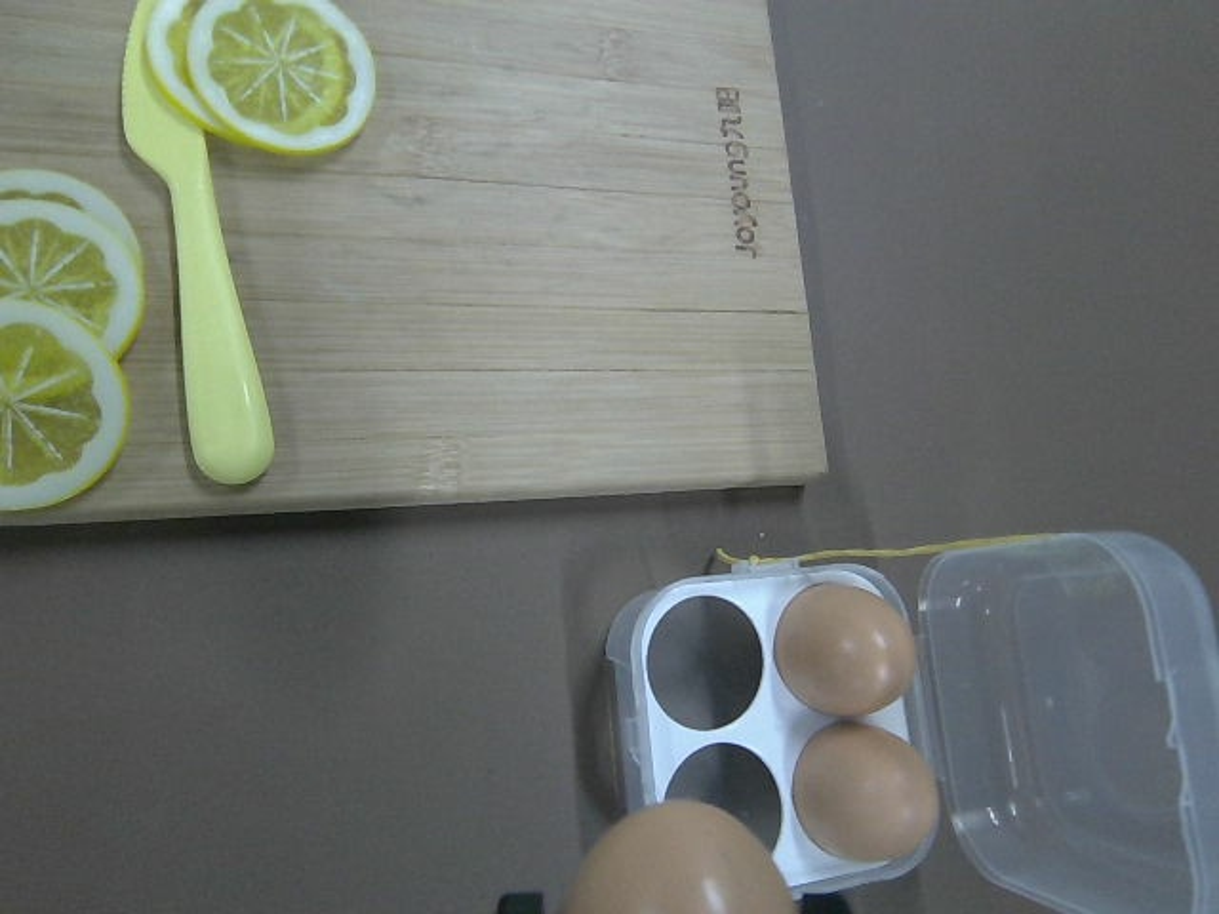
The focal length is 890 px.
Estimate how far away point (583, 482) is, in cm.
30.1
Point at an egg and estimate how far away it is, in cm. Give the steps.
Position in the image: (844, 646)
Opposite edges: (776, 650), (915, 650)
Span in pixels = 915 - 776 = 139 px
Physical span ≈ 4.3 cm
Distance from the camera = focal length · physical span / span in pixels = 890 · 4.3 / 139 = 27.5 cm
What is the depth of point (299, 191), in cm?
28.9
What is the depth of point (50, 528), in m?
0.26
